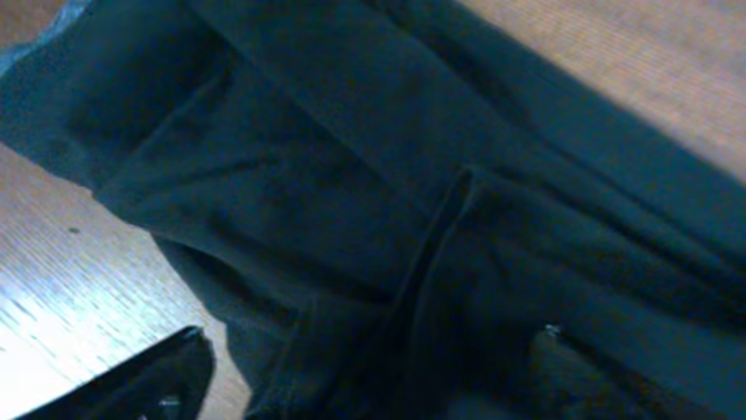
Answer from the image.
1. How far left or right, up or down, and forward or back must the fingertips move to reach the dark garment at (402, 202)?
right by 13 mm; up by 9 mm; forward by 70 mm
